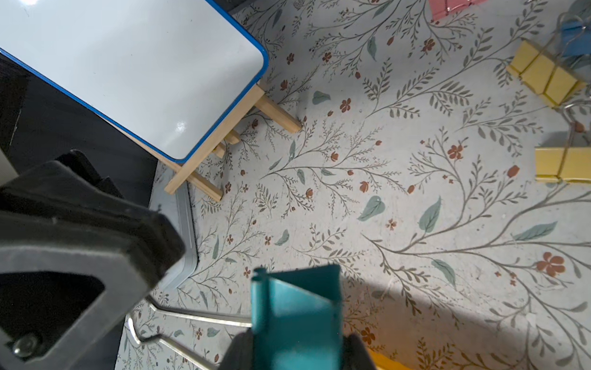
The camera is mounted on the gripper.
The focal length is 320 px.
> Can you measure the spot at (408, 9) to the spot at (576, 0)? Give it in centimetres.
roughly 14.9 cm
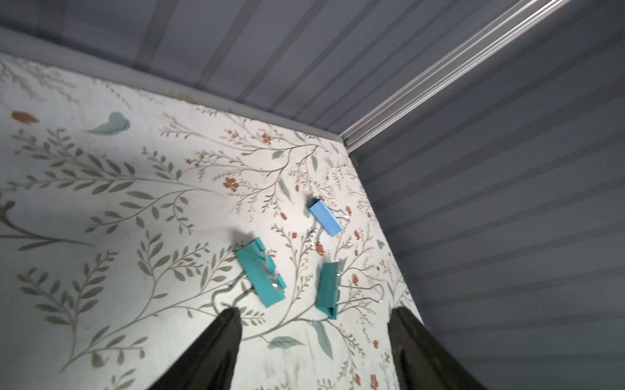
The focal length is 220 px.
> Can you measure the spot at (466, 28) to the spot at (433, 247)? Give it in centimetres.
roughly 37.8 cm
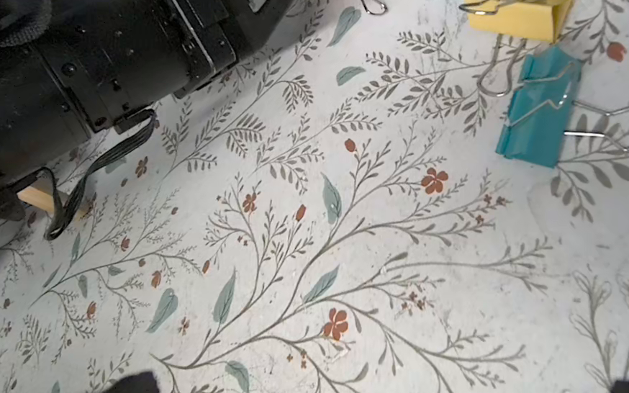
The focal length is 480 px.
> Can you measure the spot at (180, 109) to the spot at (90, 378)? Give it in centimetres.
roughly 19.9 cm
